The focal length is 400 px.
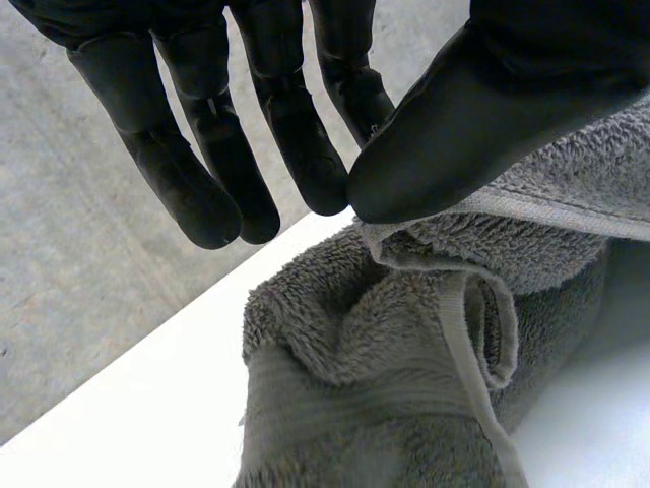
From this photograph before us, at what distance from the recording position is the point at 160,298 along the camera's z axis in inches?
25.08

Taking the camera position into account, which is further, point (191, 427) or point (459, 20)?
point (459, 20)

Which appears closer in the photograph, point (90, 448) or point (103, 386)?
point (90, 448)

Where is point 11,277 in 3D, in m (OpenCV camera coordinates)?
(-0.422, 0.040, 0.530)

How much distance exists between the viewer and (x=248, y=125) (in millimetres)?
720

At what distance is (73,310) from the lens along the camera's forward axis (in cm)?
57.0

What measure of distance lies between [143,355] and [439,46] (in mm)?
973

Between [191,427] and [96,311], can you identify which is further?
[96,311]

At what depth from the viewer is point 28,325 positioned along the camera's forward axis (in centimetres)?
54.1

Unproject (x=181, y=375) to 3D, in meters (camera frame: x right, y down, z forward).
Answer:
(-0.168, 0.149, 0.462)

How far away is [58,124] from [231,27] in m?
0.333

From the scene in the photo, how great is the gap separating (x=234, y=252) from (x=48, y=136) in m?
0.319

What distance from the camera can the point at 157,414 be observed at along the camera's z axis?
413 millimetres

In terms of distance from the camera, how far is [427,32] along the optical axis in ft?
3.229

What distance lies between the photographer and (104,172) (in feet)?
1.940

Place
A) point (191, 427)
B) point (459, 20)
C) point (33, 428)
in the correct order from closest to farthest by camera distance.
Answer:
1. point (191, 427)
2. point (33, 428)
3. point (459, 20)

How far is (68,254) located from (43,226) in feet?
0.164

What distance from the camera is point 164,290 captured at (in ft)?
2.100

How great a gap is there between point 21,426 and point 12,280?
199mm

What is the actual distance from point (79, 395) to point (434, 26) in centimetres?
107.8

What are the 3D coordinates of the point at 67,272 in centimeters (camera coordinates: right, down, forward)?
(-37.0, 3.7, 56.5)

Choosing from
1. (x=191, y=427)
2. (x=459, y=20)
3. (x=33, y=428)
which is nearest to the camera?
(x=191, y=427)

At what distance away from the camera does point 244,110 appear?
0.717m
